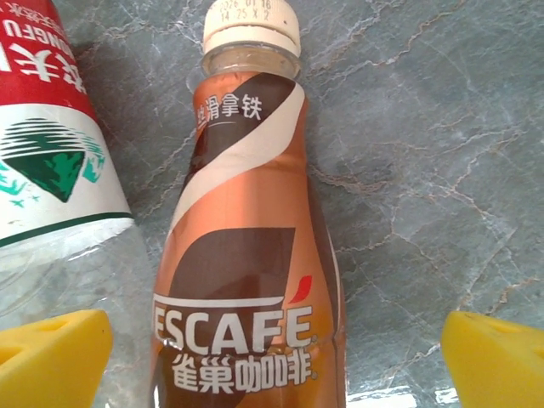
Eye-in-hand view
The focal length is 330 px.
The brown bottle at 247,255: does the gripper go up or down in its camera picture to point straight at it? up
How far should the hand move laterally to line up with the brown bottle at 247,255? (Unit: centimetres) 0.7 centimeters left
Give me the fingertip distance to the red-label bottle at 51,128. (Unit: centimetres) 9.2 centimeters
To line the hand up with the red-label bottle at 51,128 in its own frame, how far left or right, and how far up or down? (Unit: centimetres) 7.1 centimeters left / 4.8 centimeters up
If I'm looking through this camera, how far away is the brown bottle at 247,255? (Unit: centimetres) 8.2 centimeters
